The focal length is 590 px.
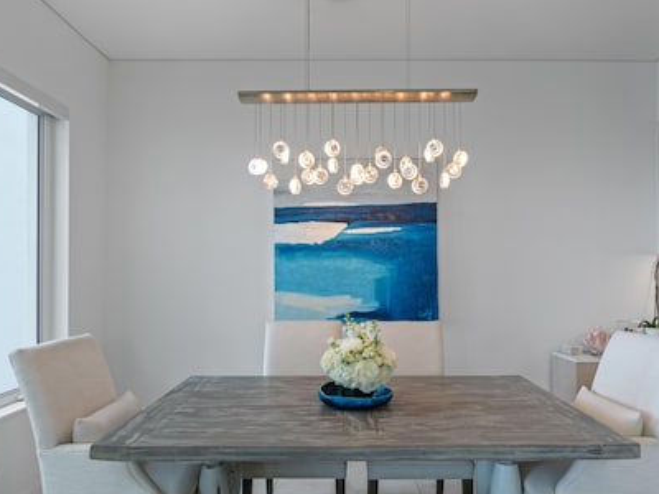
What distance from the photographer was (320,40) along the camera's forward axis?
383cm

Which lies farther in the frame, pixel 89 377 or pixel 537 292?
pixel 537 292

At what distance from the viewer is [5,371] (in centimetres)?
308

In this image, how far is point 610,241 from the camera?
4107mm

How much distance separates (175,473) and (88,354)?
697 mm

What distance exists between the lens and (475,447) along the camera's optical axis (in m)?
1.73

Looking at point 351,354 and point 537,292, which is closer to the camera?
point 351,354

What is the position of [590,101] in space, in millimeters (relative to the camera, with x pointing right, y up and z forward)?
(1838, 1022, 4152)

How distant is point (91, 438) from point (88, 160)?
2.30 m

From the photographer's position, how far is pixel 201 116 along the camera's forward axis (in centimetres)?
418

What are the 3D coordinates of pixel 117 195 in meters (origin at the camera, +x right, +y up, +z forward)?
(-1.47, 0.36, 4.17)

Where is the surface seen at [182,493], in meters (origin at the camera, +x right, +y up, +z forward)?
(-0.51, -0.86, 2.04)

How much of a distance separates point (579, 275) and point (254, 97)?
2.71 m

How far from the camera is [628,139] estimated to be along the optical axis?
13.6ft

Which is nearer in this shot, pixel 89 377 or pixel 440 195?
pixel 89 377

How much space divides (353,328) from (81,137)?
8.07 ft

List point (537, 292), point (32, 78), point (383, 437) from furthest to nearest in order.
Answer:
point (537, 292) > point (32, 78) > point (383, 437)

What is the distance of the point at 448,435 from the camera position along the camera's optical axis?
1845 mm

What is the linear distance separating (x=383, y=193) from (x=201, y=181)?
1.26m

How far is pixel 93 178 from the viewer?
3968 mm

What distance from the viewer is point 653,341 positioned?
2.30 meters

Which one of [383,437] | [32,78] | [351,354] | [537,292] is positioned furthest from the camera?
[537,292]

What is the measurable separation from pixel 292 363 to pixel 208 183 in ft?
5.18
